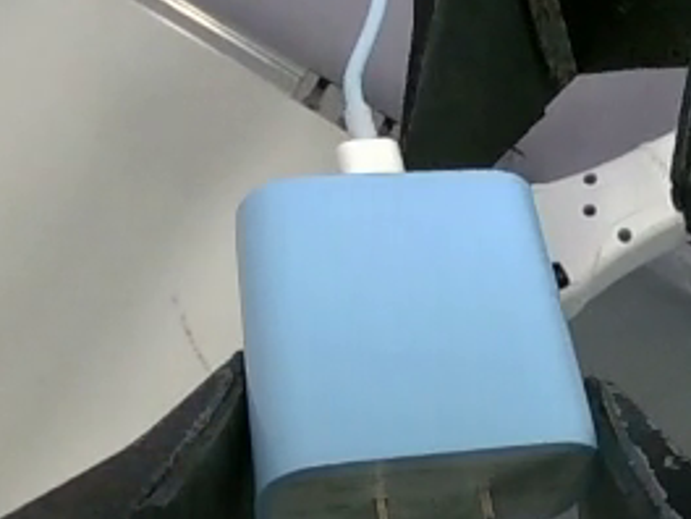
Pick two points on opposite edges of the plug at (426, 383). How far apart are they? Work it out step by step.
Real size ≈ 4.0 cm
Opposite edges: (250, 396), (579, 373)
Apparent size = √((579 - 250)² + (396 - 373)²) = 330 px
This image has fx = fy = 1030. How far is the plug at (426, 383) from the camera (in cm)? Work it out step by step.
Depth = focal length × real size / apparent size = 1030 × 4.0 / 330 = 12.5 cm
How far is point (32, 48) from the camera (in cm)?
63.2
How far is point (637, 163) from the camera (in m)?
0.522
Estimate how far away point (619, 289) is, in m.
0.808
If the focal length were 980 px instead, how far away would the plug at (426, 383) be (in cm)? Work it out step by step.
Depth = focal length × real size / apparent size = 980 × 4.0 / 330 = 11.9 cm
